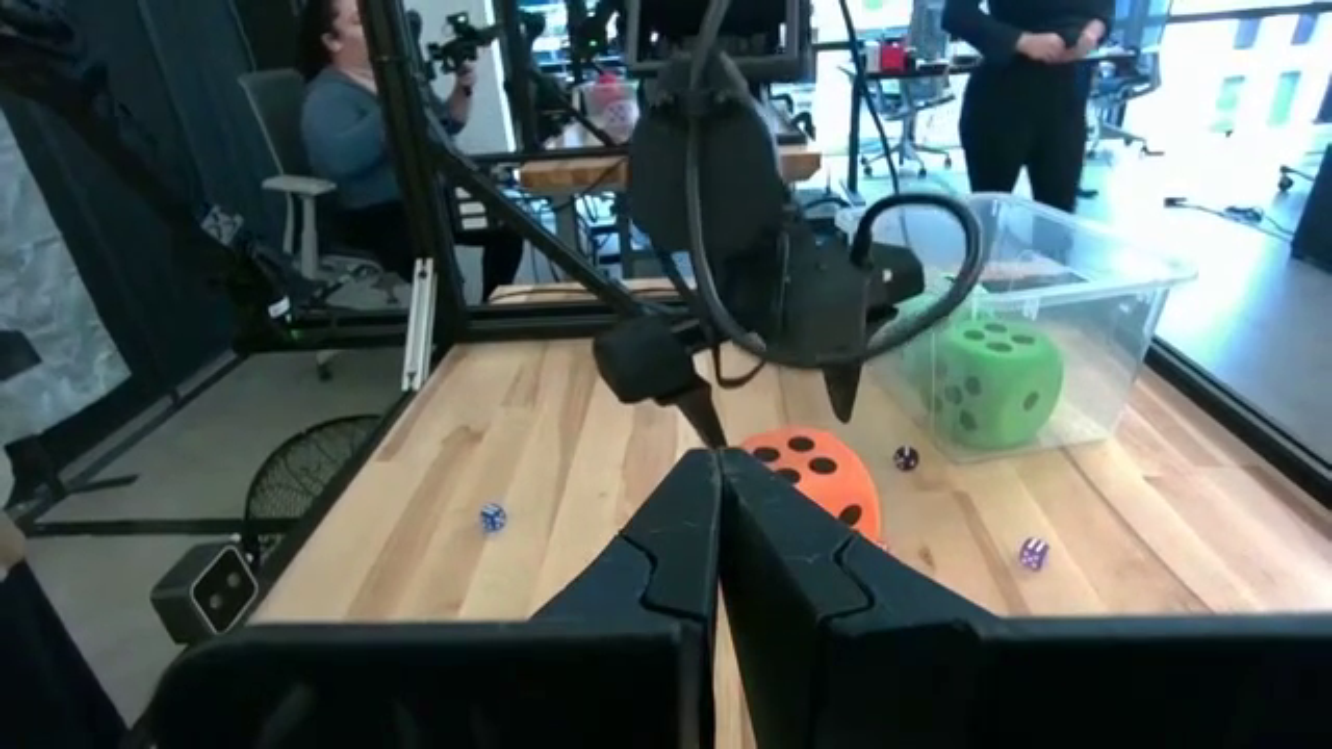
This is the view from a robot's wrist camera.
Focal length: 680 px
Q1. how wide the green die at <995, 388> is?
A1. about 92 mm

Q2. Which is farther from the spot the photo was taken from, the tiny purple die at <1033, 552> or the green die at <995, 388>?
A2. the green die

